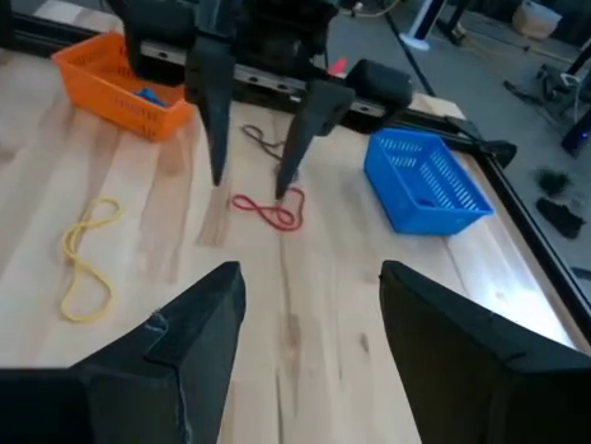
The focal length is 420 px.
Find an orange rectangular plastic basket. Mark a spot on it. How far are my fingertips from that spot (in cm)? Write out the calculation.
Where the fingertips would meet: pixel (320, 282), depth ~ 10.9 cm
Orange rectangular plastic basket: pixel (102, 85), depth ~ 45.3 cm
Ahead = object depth - fingertip depth = 45.3 - 10.9 = 34.4 cm
Right of the fingertips ~ -20.6 cm
Down from the fingertips ~ -15.6 cm
Distance = sqrt(ahead**2 + right**2 + down**2) = sqrt(34.4**2 + (-20.6)**2 + (-15.6)**2) = 43.0 cm
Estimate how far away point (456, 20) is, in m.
4.080
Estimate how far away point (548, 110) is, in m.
3.440
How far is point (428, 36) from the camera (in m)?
3.992
